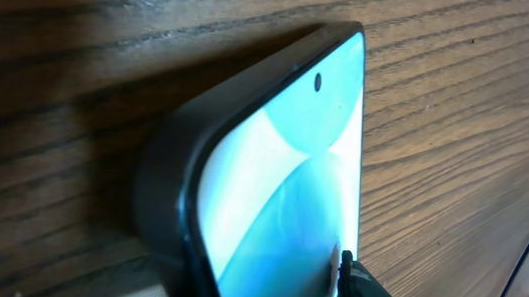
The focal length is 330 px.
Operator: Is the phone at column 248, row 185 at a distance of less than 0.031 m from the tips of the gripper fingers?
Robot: No
